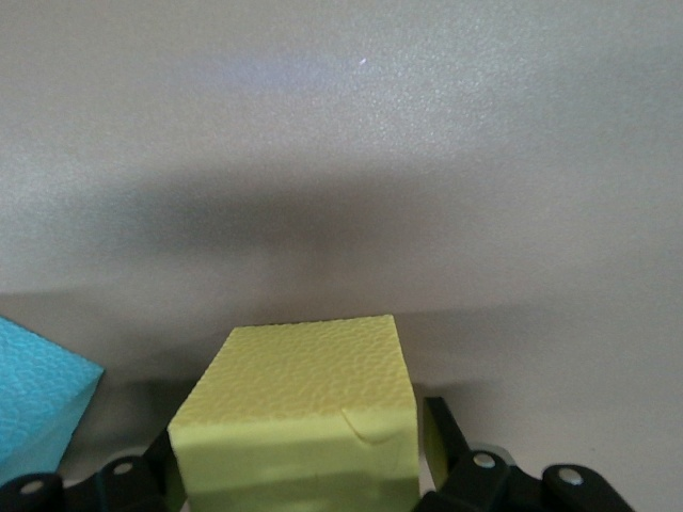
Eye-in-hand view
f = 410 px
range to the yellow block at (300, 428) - 97 mm.
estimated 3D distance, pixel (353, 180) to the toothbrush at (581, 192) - Toothbrush not found.
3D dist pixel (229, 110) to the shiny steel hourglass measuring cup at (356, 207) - No shiny steel hourglass measuring cup visible.
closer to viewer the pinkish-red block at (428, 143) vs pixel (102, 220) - Not visible.
